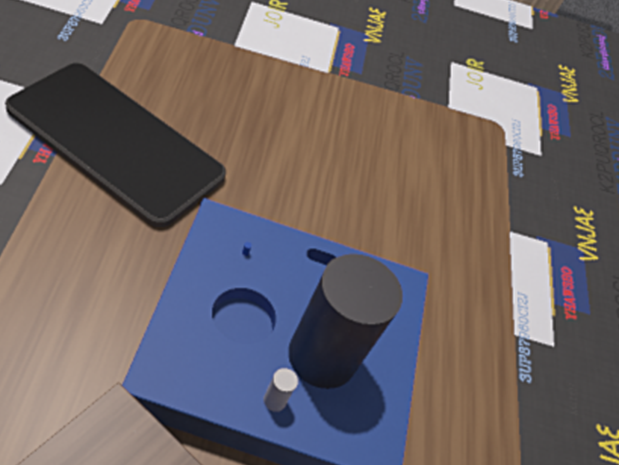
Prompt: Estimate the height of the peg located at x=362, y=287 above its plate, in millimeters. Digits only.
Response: 65

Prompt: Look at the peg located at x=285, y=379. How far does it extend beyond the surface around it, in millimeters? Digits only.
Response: 23

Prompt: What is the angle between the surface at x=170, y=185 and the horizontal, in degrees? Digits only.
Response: 0

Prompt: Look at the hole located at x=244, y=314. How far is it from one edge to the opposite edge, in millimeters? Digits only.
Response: 35

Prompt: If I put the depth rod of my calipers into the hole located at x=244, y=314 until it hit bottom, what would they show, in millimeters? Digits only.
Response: 11

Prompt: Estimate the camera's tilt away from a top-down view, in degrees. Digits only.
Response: 42

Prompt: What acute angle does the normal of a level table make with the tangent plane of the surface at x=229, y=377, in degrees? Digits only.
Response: 90

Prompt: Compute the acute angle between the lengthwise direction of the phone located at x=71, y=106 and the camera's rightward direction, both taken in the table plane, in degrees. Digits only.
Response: 35

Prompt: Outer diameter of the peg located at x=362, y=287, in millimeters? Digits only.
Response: 37

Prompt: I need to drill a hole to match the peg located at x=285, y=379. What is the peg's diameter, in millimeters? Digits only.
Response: 12

